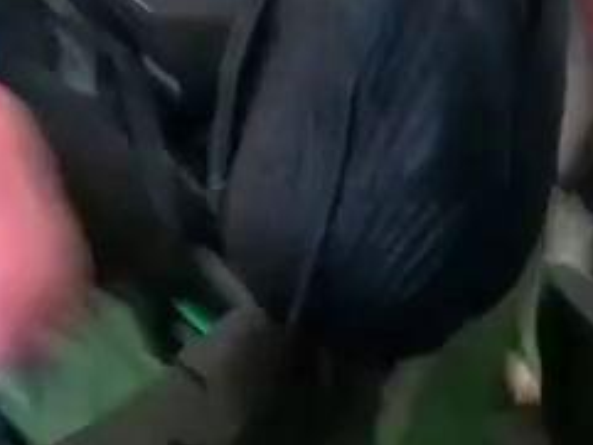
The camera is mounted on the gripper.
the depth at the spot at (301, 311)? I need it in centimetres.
Around 9 cm
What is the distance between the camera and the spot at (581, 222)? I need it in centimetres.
Around 50 cm
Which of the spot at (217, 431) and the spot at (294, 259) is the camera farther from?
The spot at (294, 259)
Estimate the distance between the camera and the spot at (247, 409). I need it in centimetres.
Around 7 cm
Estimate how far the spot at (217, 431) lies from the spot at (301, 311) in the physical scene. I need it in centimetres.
Around 3 cm
